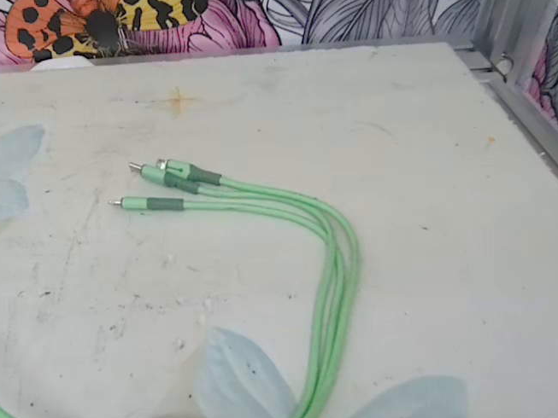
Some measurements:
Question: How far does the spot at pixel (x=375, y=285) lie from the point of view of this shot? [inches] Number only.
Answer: 10.6

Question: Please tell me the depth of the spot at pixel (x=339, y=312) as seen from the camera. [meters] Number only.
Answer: 0.251

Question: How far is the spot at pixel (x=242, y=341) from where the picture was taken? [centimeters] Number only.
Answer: 24.0

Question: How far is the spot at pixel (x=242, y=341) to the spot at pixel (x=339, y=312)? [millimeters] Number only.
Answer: 44

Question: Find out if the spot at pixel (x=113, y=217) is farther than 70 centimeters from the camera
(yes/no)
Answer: No

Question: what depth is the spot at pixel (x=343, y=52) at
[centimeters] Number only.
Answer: 42.5

